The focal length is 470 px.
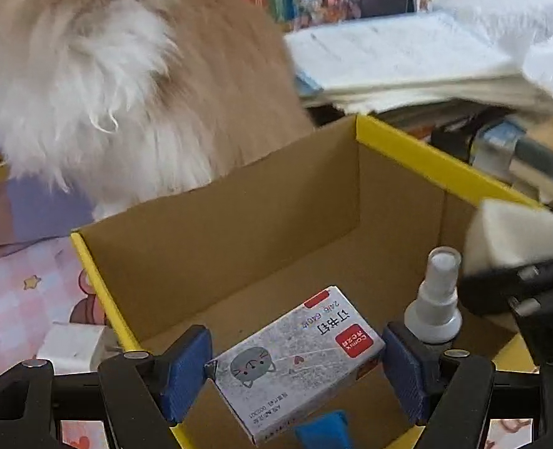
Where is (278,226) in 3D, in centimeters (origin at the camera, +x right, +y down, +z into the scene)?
(0.1, 0.2, 37.5)

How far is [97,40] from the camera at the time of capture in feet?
0.994

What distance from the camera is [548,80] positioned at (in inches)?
13.70

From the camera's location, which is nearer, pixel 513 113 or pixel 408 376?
pixel 408 376

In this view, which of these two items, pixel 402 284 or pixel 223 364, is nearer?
pixel 223 364

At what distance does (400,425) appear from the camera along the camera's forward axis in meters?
0.279

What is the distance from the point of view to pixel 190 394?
0.380 ft

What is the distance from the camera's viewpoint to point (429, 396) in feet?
0.314

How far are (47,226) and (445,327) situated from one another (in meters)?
0.406

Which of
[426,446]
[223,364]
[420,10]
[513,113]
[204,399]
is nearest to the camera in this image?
[426,446]

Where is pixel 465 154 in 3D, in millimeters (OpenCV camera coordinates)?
(207, -77, 480)

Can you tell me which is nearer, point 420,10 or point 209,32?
point 209,32

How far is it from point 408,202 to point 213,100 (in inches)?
6.89

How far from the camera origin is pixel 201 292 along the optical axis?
1.186ft

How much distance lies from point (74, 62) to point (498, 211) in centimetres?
28.9

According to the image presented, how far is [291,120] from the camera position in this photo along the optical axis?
413mm

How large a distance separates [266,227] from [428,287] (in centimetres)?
16.3

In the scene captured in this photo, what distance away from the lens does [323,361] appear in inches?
5.35

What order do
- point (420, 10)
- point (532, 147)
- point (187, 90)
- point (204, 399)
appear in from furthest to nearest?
point (420, 10) > point (532, 147) > point (187, 90) > point (204, 399)

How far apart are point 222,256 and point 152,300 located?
63mm

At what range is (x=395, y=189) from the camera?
365mm

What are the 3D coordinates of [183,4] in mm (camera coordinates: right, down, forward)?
(-80, -186, 359)

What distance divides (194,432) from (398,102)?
34.6 centimetres
